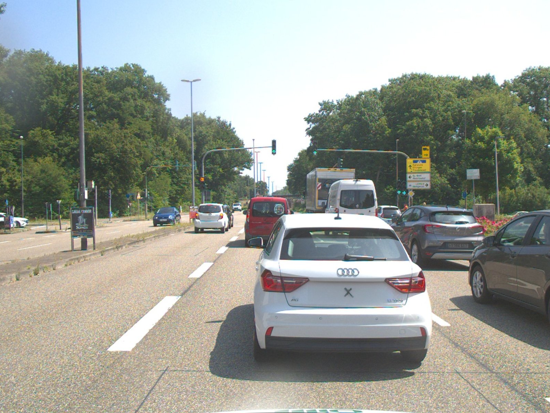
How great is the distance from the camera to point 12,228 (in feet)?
152

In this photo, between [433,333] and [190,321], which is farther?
[190,321]

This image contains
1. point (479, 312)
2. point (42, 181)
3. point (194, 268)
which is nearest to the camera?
point (479, 312)

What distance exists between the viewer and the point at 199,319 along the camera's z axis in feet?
24.4

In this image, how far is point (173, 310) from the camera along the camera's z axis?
8.09m

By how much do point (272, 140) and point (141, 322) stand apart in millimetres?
39769

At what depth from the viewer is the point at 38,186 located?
243 ft

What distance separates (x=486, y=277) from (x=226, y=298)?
421 cm

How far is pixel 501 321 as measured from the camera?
7.47 m

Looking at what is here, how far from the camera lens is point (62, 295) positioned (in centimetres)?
939

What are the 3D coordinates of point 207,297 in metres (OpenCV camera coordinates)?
(-1.12, 1.45, 9.26)

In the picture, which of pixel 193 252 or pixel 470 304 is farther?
pixel 193 252

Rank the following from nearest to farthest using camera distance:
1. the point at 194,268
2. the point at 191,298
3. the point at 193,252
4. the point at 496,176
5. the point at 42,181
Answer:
the point at 191,298 → the point at 194,268 → the point at 193,252 → the point at 496,176 → the point at 42,181

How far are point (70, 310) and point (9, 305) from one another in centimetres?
110

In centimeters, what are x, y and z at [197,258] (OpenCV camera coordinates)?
(-218, 141, 1569)

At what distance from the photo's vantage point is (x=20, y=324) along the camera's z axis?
7.09 metres

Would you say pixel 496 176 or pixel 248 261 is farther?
pixel 496 176

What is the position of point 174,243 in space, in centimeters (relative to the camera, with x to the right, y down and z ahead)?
(-394, 138, 2192)

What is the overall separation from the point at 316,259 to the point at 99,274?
8.35 meters

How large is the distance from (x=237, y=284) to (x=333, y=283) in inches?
237

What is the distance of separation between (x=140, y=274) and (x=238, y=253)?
5439mm

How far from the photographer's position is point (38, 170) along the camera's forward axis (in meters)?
72.7

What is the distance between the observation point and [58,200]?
75127 mm
